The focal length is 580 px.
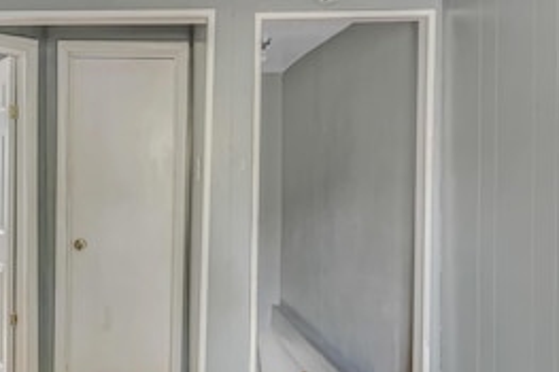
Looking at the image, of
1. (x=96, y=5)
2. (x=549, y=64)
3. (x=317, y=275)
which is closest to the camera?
(x=549, y=64)

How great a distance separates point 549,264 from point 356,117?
1978mm

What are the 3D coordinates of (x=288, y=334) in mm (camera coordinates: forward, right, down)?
(5325, 33, 1347)

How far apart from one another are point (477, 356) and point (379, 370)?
4.03 feet

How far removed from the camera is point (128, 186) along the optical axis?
337cm

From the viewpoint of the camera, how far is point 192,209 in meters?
3.03

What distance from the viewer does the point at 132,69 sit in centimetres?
334

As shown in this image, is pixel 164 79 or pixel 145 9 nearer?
pixel 145 9

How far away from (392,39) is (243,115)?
3.94 feet

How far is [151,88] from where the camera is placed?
3.37m

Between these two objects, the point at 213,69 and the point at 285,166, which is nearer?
the point at 213,69

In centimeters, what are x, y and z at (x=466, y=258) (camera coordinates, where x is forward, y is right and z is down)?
(263, 75, 31)

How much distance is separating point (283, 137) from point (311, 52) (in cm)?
95

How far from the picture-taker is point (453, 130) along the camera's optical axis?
2755 mm

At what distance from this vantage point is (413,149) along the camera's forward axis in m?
3.18

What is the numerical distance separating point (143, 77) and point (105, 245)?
102 cm

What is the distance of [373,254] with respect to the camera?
12.1 ft

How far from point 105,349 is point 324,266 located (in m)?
1.88

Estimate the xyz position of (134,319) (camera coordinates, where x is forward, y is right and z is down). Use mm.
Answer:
(3383, -882, 809)

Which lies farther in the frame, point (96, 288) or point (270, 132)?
point (270, 132)

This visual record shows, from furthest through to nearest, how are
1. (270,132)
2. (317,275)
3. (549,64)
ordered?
1. (270,132)
2. (317,275)
3. (549,64)

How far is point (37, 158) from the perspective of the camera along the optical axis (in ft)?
10.3

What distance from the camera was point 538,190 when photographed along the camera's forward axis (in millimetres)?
2190
